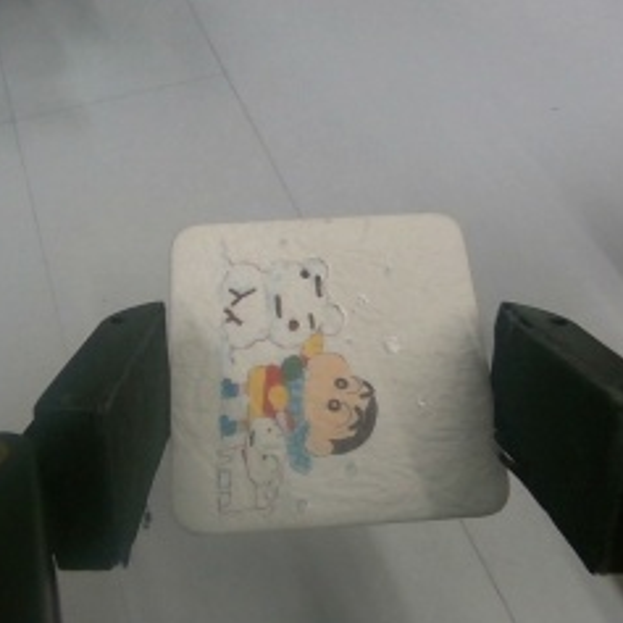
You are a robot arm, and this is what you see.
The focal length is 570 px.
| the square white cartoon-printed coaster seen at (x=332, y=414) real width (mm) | 49 |
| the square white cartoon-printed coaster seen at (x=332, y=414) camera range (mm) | 86 |
